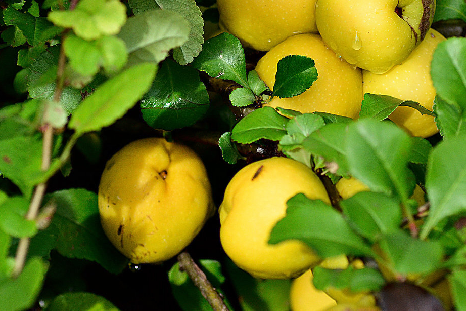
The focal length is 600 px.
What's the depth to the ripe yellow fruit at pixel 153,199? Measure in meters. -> The camera is 0.218 m from the ripe yellow fruit at pixel 153,199.
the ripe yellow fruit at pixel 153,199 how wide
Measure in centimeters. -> Approximately 4.3 cm.
